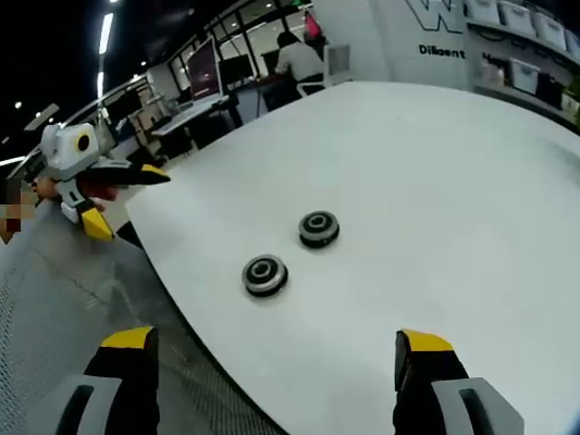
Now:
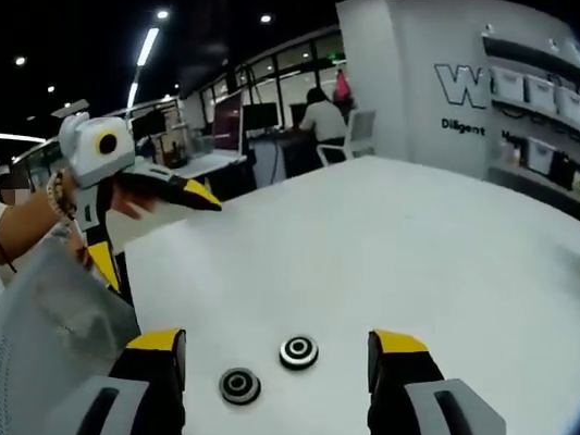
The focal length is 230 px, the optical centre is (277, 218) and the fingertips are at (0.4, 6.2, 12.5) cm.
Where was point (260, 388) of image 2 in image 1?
[286, 272]
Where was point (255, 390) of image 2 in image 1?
[280, 275]
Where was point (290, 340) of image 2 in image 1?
[307, 218]
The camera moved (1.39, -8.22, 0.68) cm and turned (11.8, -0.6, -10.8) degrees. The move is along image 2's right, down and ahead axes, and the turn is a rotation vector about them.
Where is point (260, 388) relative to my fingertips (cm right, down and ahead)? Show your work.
Same point in image 1: (286, 272)
Lens distortion: too large to triangulate
Depth ~ 19.4 cm
Right of the camera ~ -1.7 cm
Down from the camera ~ 18.0 cm
Offset = (right, down, depth) - fingertips = (-1.7, 18.0, 19.4) - (0.4, 6.2, 12.5) = (-2.1, 11.8, 6.9) cm
Would the fingertips close on that exact spot? no
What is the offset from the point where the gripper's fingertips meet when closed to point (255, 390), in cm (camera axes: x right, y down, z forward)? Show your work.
Same point in image 1: (280, 275)
Lens distortion: too large to triangulate
Depth ~ 18.1 cm
Right of the camera ~ -2.2 cm
Down from the camera ~ 17.1 cm
Offset = (right, down, depth) - fingertips = (-2.2, 17.1, 18.1) - (0.4, 6.2, 12.5) = (-2.6, 10.9, 5.6) cm
Would the fingertips close on that exact spot? no
